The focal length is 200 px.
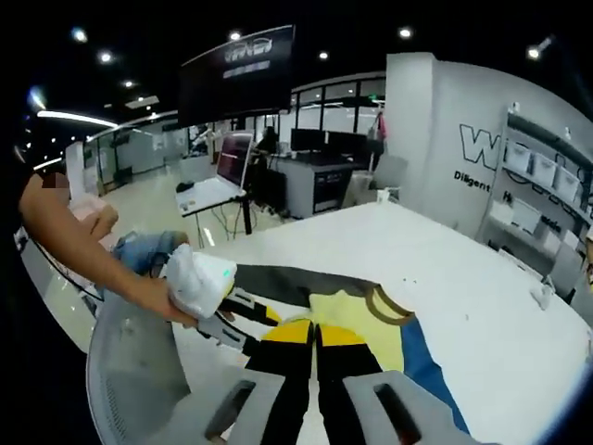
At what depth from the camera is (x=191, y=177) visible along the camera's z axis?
357.7 centimetres

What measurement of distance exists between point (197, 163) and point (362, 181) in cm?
337.1

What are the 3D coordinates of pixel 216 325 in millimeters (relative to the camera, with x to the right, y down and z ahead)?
(-114, 117, 206)

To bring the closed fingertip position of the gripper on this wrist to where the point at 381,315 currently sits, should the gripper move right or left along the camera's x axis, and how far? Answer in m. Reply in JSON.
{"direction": "right", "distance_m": 0.156}

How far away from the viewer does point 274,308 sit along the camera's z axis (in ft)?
1.379

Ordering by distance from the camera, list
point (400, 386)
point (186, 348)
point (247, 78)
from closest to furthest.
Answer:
point (400, 386) < point (186, 348) < point (247, 78)

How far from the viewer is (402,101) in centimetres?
193.9

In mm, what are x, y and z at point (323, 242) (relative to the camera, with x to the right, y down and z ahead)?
(56, 35, 678)

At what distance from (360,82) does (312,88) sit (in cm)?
143.8

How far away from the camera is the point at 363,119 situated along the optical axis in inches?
126.85

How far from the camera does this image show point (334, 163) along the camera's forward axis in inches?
92.41

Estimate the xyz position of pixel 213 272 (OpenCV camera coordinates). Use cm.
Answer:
(-10.0, 4.2, 18.9)

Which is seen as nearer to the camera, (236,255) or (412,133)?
(236,255)

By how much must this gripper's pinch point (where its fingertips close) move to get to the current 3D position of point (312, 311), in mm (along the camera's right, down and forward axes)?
(0, 120, 279)

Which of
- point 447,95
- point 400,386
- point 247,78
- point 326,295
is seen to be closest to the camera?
point 400,386

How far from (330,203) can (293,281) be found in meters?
2.114

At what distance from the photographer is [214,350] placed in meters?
0.300

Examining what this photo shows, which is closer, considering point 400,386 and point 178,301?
point 400,386

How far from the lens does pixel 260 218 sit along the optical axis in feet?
8.457

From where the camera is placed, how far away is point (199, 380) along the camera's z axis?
0.773ft

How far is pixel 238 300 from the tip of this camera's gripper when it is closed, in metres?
0.177

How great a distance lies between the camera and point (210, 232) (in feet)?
7.254

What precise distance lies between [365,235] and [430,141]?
2123mm

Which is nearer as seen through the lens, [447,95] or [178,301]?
[178,301]

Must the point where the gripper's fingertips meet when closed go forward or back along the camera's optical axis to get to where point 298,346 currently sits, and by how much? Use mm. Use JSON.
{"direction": "back", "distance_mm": 51}

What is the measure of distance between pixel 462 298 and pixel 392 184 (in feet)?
6.560

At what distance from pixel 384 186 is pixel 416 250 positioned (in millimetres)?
1811
